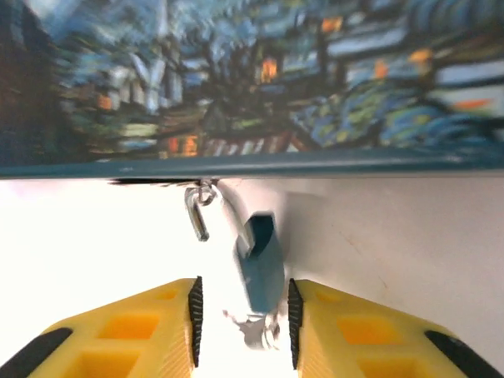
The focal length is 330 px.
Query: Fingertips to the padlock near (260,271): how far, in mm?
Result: 9 mm
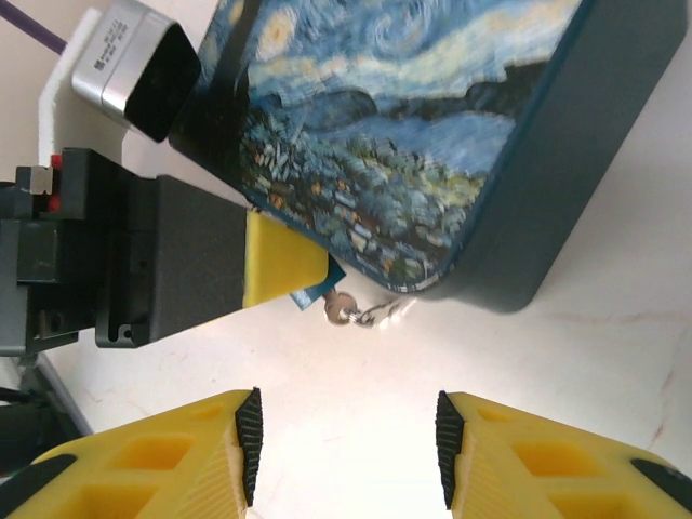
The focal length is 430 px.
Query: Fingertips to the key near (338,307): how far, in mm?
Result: 102 mm
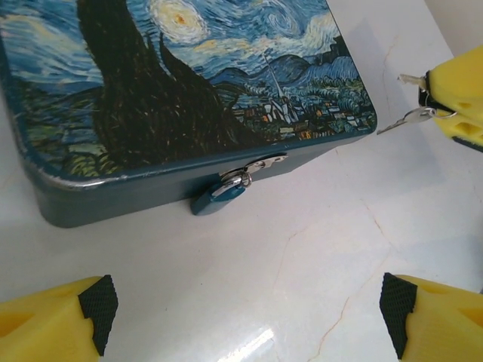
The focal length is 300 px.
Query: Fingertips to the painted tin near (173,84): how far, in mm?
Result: 75 mm
